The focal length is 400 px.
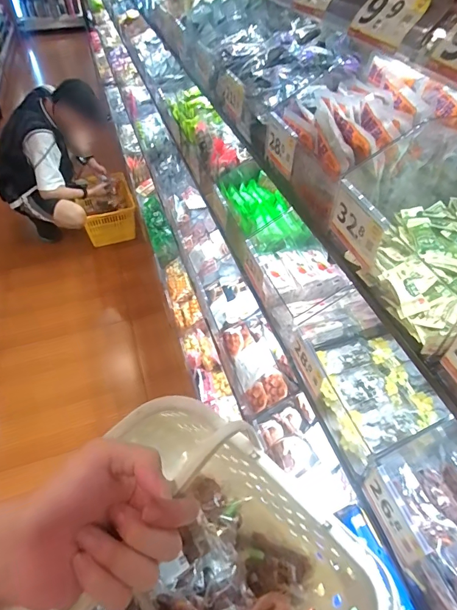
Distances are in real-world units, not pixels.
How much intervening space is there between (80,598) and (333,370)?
450 mm

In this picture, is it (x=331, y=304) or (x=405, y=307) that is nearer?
(x=405, y=307)

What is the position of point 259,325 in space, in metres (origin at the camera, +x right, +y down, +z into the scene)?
(0.074, 0.047, 0.936)

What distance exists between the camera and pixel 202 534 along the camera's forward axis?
507 millimetres

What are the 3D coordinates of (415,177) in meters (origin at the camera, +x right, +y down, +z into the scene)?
(0.256, -0.174, 0.542)

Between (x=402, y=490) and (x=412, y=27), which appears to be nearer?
(x=412, y=27)

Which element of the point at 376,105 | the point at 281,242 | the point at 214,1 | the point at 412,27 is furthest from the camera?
the point at 214,1

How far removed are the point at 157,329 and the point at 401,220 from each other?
68.77 inches

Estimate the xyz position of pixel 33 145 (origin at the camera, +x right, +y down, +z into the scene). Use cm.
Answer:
(-119.0, -97.7, 245.7)

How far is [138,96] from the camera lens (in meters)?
2.477

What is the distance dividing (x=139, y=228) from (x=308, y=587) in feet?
8.121

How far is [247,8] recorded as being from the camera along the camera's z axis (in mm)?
1316

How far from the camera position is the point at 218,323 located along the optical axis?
1.011m

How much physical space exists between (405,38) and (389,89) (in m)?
0.183

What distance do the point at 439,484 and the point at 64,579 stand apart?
16.69 inches

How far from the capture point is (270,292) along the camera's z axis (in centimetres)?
73.3

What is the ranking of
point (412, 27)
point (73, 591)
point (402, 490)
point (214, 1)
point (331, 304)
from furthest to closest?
1. point (214, 1)
2. point (331, 304)
3. point (402, 490)
4. point (412, 27)
5. point (73, 591)

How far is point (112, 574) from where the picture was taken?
248 millimetres

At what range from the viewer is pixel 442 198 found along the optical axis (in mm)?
575

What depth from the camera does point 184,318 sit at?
4.442 ft

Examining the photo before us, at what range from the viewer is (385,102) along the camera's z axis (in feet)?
1.835

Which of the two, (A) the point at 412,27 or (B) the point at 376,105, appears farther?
(B) the point at 376,105

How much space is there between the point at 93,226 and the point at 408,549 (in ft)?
8.550
